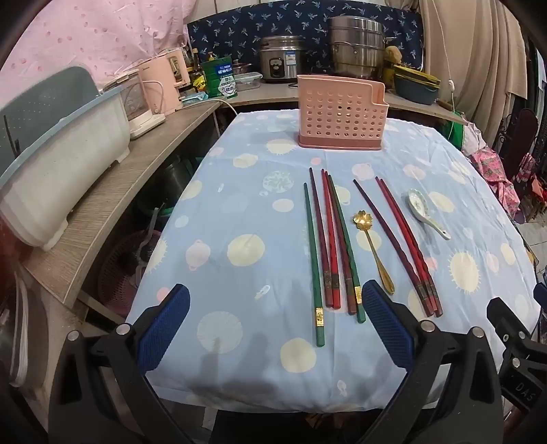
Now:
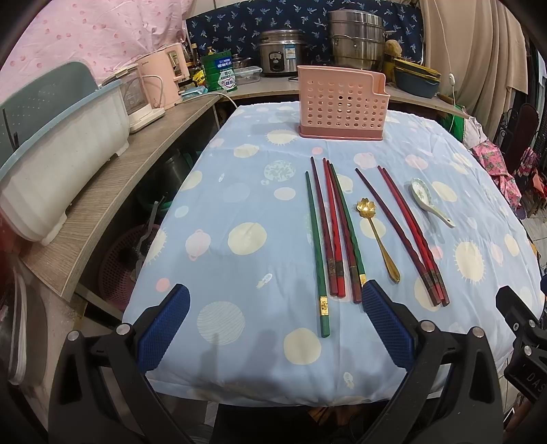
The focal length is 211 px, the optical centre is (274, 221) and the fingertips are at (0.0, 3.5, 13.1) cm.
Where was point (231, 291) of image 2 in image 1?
[230, 302]
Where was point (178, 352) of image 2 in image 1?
[177, 357]
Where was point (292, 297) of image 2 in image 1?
[288, 309]
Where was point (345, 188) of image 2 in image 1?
[342, 200]
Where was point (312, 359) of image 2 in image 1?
[307, 368]
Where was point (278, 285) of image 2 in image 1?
[275, 297]
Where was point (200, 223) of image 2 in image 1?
[199, 233]
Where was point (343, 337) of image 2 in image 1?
[337, 347]
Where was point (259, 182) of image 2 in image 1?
[258, 193]
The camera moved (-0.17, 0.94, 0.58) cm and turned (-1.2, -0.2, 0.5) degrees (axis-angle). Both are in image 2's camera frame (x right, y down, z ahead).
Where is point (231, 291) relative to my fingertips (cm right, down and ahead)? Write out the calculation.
In image 1: (230, 302)
Lens distortion: small
Corrected for the turn = (230, 302) rotated by (1.2, 0.2, -0.5) degrees = (232, 297)
Shift in y = 297 - 291 = 6 px, too small to triangulate
Estimated depth ≈ 20.5 cm
Right of the camera ≈ -4.4 cm
Down from the camera ≈ 7.2 cm
Offset = (right, down, depth) - fingertips = (-4.4, 7.2, 20.5) - (0.0, 3.5, 13.1) = (-4.4, 3.7, 7.4) cm
Would the fingertips close on that exact spot? no
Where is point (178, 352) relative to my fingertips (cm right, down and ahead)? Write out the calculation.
In image 1: (177, 357)
Lens distortion: too large to triangulate
Estimated depth ≈ 16.1 cm
Right of the camera ≈ -9.3 cm
Down from the camera ≈ 12.8 cm
Offset = (right, down, depth) - fingertips = (-9.3, 12.8, 16.1) - (0.0, 3.5, 13.1) = (-9.3, 9.3, 3.0) cm
Would the fingertips close on that exact spot? no
